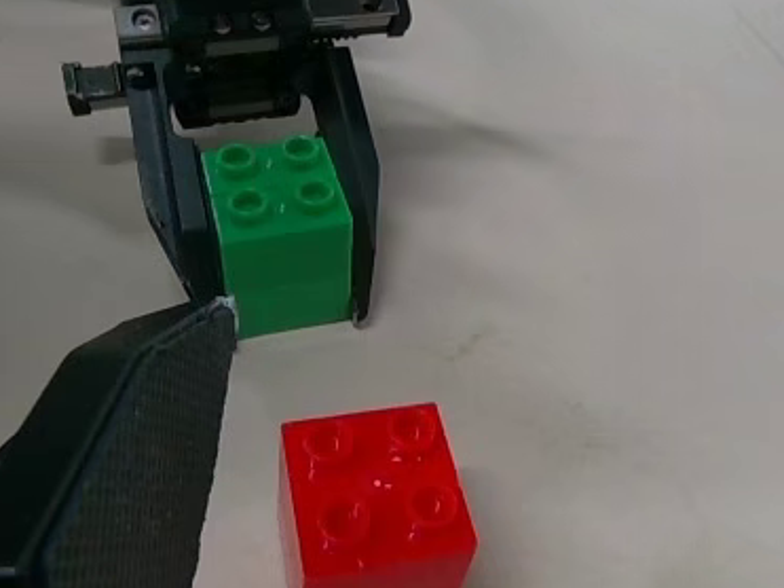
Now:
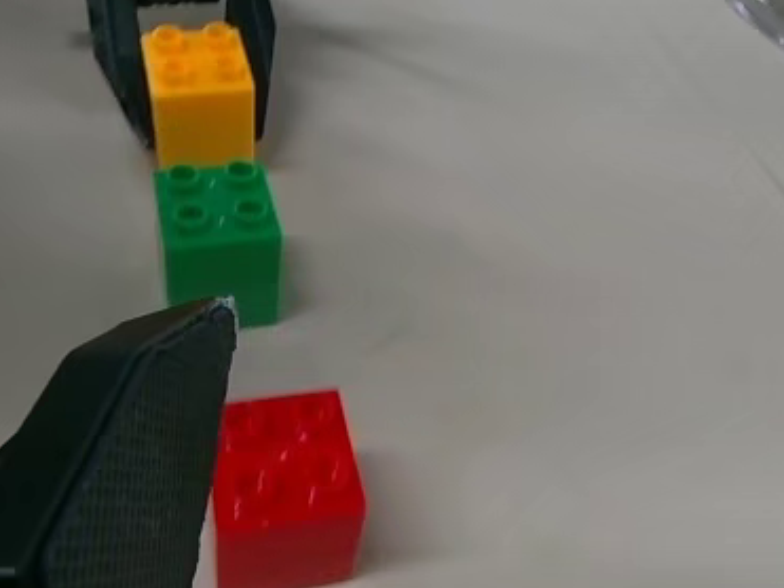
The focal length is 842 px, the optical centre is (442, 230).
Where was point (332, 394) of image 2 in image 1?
[430, 408]
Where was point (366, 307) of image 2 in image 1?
[447, 306]
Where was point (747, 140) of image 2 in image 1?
out of view
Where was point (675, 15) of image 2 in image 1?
out of view
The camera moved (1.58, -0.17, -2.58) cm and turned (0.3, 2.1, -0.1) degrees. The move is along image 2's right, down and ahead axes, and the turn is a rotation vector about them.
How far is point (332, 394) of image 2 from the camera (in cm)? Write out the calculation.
In image 1: (430, 408)
Lens distortion: small
With the camera's turn undone = (430, 408) rotated by (-0.3, -2.1, 0.1) degrees = (399, 413)
Parallax in x = 399 - 332 = 67 px
Pixels from centre = 399 - 442 = -43 px
Depth = (focal length × move right - pixels from centre × move ahead) / parallax = (842 × 1.58 - (-43) × (-2.58)) / 67 = (1330.36 - 110.94) / 67 = 1219.42 / 67 = 18.2 cm
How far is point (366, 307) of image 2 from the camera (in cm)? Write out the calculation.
In image 1: (447, 306)
Lens distortion: small
With the camera's turn undone = (447, 306) rotated by (-0.3, -2.1, 0.1) degrees = (416, 310)
Parallax in x = 416 - 366 = 50 px
Pixels from centre = 416 - 442 = -26 px
Depth = (focal length × move right - pixels from centre × move ahead) / parallax = (842 × 1.58 - (-26) × (-2.58)) / 50 = (1330.36 - 67.08) / 50 = 1263.28 / 50 = 25.3 cm
